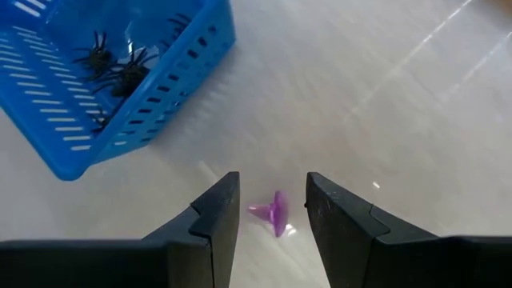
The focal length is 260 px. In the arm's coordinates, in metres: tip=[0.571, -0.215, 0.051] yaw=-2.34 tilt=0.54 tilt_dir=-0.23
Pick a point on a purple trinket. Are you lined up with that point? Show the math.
Purple trinket: at (273, 213)
Going straight down, the gripper lands at: (293, 183)
Gap right in the image ≈ -0.012 m
Gap up in the image ≈ -0.017 m
Image right, in the arm's axes = (cos(yaw), sin(yaw)) = (cos(-2.34), sin(-2.34)) = (-0.696, -0.718)
Image up, in the arm's axes = (-sin(yaw), cos(yaw)) = (0.718, -0.696)
Move = gap right × image right + gap up × image up = -0.012 × (-0.696, -0.718) + (-0.017) × (0.718, -0.696) = (-0.004, 0.020) m
New position = tip + move = (0.571, -0.215) + (-0.004, 0.020) = (0.567, -0.195) m
Distance to move = √((-0.004)² + 0.020²) = 0.02040 m
Lined up (within 0.02 m)? 0.02040 ≥ 0.02, so no
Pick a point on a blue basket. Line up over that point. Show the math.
Blue basket: at (172, 76)
Going straight down, the gripper lands at: (293, 183)
Gap right in the image ≈ -0.047 m
Gap up in the image ≈ 0.049 m
Image right, in the arm's axes = (cos(yaw), sin(yaw)) = (cos(-2.34), sin(-2.34)) = (-0.696, -0.718)
Image up, in the arm's axes = (-sin(yaw), cos(yaw)) = (0.718, -0.696)
Move = gap right × image right + gap up × image up = -0.047 × (-0.696, -0.718) + 0.049 × (0.718, -0.696) = (0.068, 0.000) m
New position = tip + move = (0.571, -0.215) + (0.068, 0.000) = (0.639, -0.215) m
Distance to move = √(0.068² + 0.000²) = 0.068 m
Lined up before moving (within 0.02 m)? 0.068 ≥ 0.02, so no
